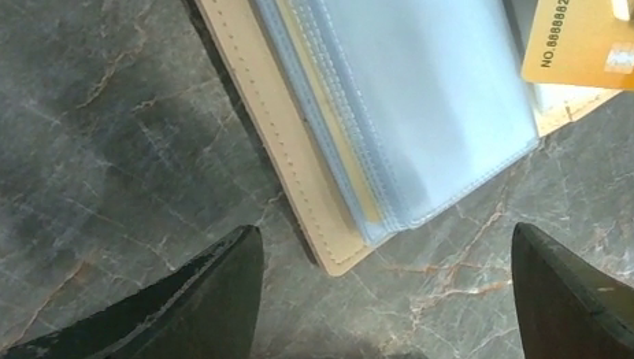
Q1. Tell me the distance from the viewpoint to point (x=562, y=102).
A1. 19.0 cm

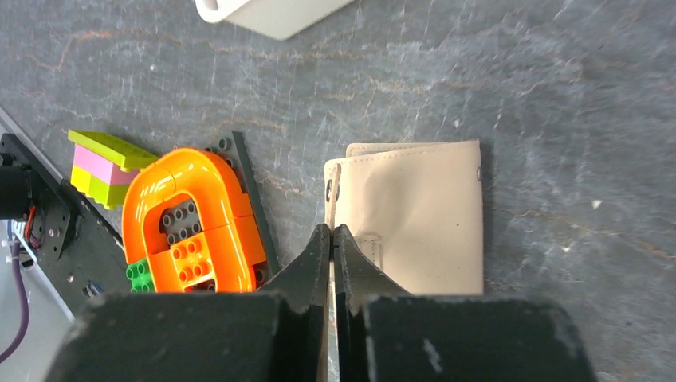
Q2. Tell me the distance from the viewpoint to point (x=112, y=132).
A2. 33.6 cm

